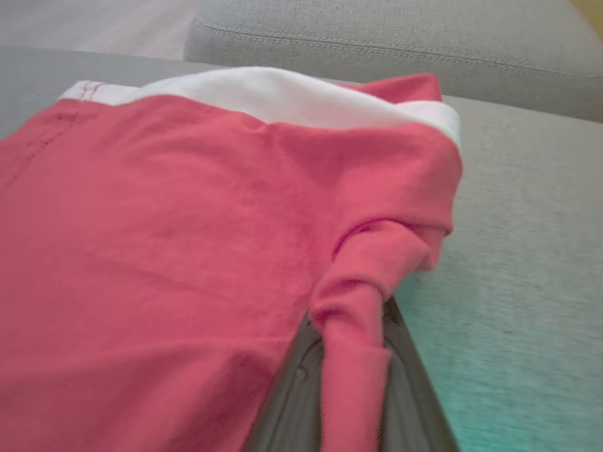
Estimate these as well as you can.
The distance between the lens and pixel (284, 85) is 13cm.
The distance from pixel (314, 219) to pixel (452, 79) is 34cm.
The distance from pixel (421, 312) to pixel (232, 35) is 40cm.
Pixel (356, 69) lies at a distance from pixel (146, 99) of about 30cm.
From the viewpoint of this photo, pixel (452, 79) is 36cm away.
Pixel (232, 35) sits 40cm from the camera.
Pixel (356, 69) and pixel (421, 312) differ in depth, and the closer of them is pixel (421, 312).
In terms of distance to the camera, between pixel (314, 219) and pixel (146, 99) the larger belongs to pixel (146, 99).
